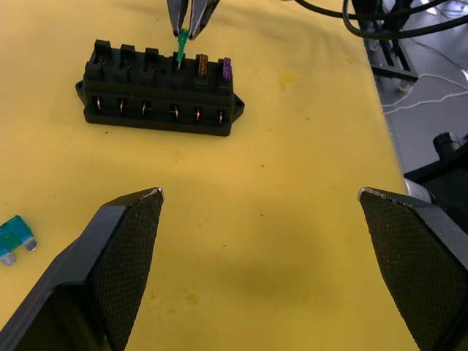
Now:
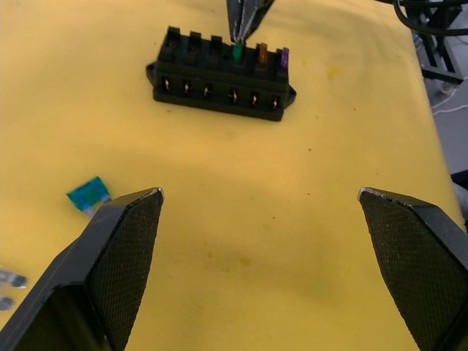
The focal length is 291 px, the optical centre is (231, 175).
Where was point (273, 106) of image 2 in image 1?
[218, 121]
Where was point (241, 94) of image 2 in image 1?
[183, 110]
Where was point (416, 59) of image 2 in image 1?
[369, 66]
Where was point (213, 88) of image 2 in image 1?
[151, 105]
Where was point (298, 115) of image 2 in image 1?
[249, 128]
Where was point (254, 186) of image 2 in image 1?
[202, 210]
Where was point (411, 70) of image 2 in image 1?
[364, 76]
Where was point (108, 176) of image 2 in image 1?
[32, 214]
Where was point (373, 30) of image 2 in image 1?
[324, 35]
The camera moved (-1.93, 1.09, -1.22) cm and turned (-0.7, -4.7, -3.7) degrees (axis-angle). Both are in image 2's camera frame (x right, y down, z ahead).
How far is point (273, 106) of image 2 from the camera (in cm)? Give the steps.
In image 1: (218, 121)
Lens distortion: small
Without the rotation = (218, 121) rotated by (0.7, 4.7, 3.7) degrees = (246, 117)
Disparity in x = 246 − 273 = -27 px
Pixels from centre = 246 − 231 = 15 px
Depth = (focal length × move right − pixels from centre × move ahead) ÷ disparity = (291 × (-1.93) − 15 × (-1.22)) ÷ (-27) = (-561.63 − (-18.3)) ÷ (-27) = -543.33 ÷ (-27) = 20.1 cm
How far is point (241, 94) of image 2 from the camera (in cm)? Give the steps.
In image 1: (183, 110)
Lens distortion: small
Without the rotation = (183, 110) rotated by (0.7, 4.7, 3.7) degrees = (211, 105)
Disparity in x = 211 − 241 = -30 px
Pixels from centre = 211 − 231 = -20 px
Depth = (focal length × move right − pixels from centre × move ahead) ÷ disparity = (291 × (-1.93) − (-20) × (-1.22)) ÷ (-30) = (-561.63 − 24.4) ÷ (-30) = -586.03 ÷ (-30) = 19.5 cm
